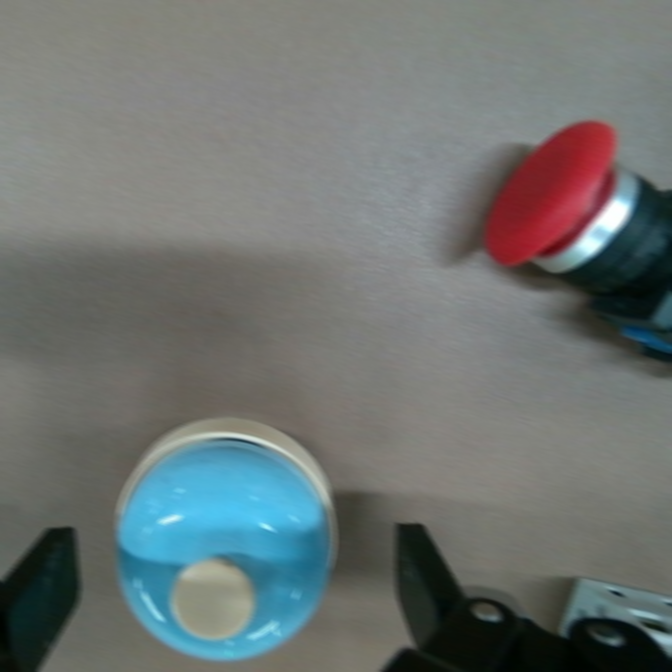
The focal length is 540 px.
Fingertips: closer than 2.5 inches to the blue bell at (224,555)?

yes

